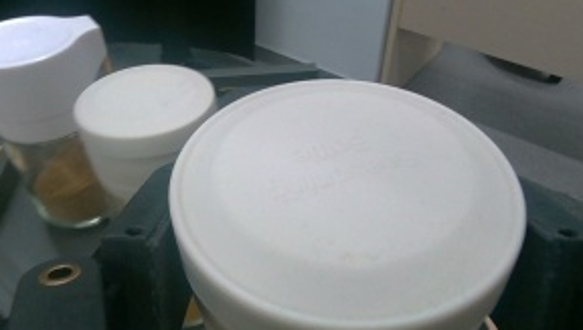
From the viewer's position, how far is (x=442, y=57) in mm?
2123

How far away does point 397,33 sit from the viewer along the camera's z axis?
5.170ft

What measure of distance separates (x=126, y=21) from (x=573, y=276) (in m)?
1.677

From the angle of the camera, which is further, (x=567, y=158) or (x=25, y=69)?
(x=567, y=158)

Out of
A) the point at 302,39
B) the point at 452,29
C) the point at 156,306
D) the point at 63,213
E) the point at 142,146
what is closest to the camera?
the point at 156,306

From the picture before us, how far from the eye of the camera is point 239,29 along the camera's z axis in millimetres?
1739

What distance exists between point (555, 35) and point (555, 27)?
0.023 metres

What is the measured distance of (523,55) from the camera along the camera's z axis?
1.311 metres

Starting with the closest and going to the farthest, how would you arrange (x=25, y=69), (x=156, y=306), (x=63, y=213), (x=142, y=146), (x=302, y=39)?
(x=156, y=306)
(x=142, y=146)
(x=25, y=69)
(x=63, y=213)
(x=302, y=39)

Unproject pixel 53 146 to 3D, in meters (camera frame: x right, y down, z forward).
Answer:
(-0.132, -0.010, 0.242)

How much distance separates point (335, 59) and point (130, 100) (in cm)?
164.7

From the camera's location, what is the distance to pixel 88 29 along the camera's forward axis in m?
0.222

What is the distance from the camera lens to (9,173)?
1.048ft

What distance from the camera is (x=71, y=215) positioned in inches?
11.14

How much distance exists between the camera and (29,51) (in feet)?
0.700

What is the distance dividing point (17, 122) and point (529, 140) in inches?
69.41

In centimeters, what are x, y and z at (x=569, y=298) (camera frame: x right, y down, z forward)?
(4.4, 2.1, 7.0)

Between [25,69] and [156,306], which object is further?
[25,69]

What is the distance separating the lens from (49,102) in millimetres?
223

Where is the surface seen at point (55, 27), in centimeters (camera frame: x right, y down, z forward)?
(-12.3, -7.2, 22.6)

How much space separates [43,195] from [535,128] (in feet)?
5.967

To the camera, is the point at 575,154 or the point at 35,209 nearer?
the point at 35,209

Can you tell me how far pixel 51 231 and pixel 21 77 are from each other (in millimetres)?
125
